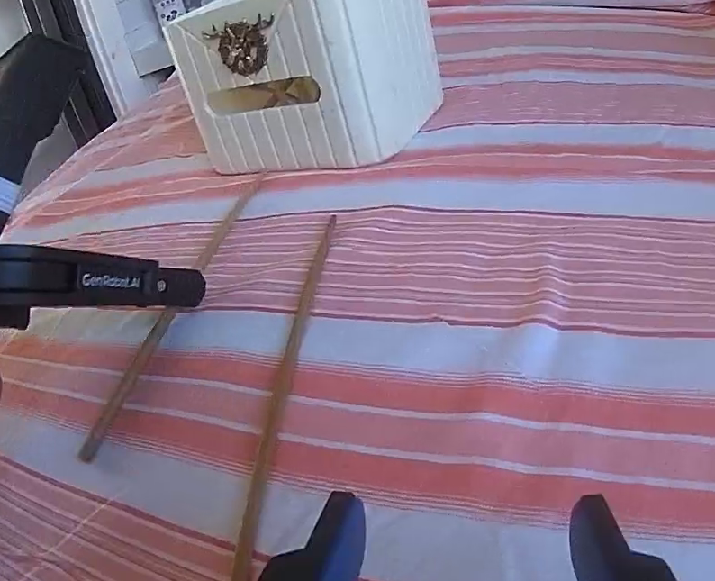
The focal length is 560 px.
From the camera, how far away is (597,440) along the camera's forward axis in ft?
0.517

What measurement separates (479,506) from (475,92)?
34.3cm

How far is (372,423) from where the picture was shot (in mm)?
190

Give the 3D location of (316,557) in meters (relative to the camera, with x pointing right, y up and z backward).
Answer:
(-0.009, -0.046, -0.090)

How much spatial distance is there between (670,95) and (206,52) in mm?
325

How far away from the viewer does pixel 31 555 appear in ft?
0.593

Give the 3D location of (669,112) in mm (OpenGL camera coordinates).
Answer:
(203, 128, -318)

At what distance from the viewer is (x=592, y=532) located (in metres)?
0.089

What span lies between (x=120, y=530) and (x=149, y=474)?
2.6 cm

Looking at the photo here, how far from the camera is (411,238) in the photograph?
0.898 ft

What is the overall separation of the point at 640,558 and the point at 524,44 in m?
0.517

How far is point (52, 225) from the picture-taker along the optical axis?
46.1 cm

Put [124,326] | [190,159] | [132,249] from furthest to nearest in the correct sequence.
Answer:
[190,159] > [132,249] > [124,326]

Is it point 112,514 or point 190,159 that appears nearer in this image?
point 112,514

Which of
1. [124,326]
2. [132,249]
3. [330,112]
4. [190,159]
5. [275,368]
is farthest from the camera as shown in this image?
[190,159]

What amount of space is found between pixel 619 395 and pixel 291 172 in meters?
0.272

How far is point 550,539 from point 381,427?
0.071 metres

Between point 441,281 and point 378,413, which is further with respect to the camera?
point 441,281

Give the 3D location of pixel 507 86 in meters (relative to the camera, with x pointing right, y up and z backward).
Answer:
(0.112, 0.165, -0.407)

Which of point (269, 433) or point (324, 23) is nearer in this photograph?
point (269, 433)

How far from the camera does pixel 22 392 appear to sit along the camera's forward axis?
0.272 meters

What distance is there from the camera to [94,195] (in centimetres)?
47.8

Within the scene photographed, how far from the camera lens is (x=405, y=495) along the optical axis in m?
0.163
